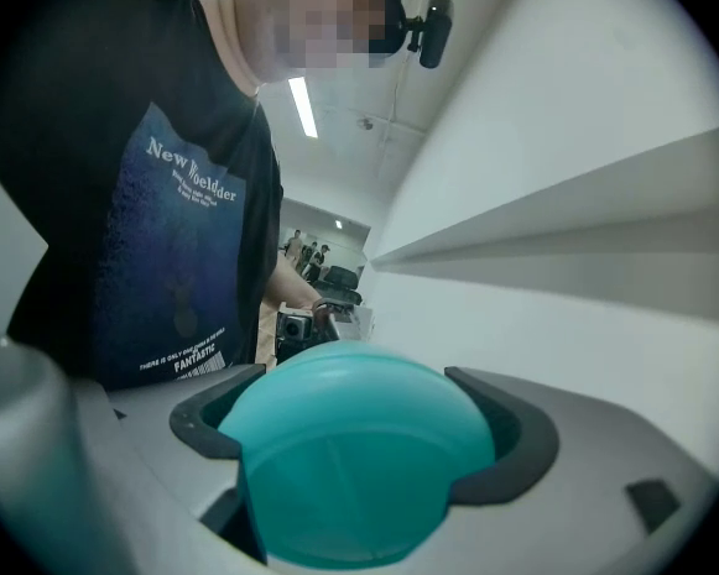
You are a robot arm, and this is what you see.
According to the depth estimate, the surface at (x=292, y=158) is 3.310 m from the camera.
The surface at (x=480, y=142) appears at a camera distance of 0.495 m.
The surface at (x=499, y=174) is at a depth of 0.373 m.
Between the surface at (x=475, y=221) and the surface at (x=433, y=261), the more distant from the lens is the surface at (x=433, y=261).
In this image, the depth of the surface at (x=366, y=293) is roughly 3.427 m.
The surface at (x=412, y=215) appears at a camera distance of 1.220 m.
